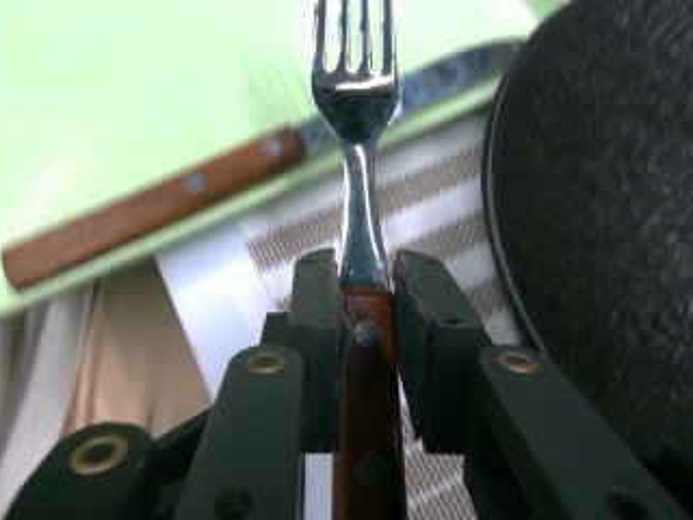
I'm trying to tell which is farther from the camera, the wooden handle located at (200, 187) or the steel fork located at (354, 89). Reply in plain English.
Of the pair the wooden handle located at (200, 187) and the steel fork located at (354, 89), the one farther out is the wooden handle.
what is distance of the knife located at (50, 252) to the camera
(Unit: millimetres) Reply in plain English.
The range from the camera to the knife located at (50, 252) is 140mm.
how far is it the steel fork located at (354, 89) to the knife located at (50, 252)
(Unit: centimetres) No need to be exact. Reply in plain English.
The real-world distance between the steel fork located at (354, 89) and the knife located at (50, 252) is approximately 10cm.
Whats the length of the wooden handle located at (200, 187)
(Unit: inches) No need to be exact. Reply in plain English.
At its longest, the wooden handle located at (200, 187) measures roughly 4in.
